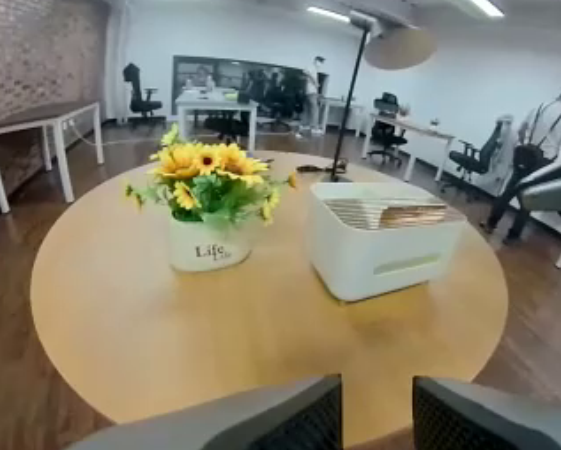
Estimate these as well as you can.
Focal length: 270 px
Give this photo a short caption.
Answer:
Flowers and a white bin in an office
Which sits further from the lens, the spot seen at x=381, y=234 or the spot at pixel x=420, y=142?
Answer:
the spot at pixel x=420, y=142
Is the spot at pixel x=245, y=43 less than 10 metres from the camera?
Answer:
yes
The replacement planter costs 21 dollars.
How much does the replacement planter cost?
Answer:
21 dollars
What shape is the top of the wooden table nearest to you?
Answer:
Round
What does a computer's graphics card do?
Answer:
It processes and renders the images that are shown on the screen.
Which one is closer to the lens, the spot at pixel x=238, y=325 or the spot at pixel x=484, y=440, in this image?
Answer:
the spot at pixel x=484, y=440
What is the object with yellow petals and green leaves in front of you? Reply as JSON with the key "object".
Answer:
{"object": "potted flowers"}
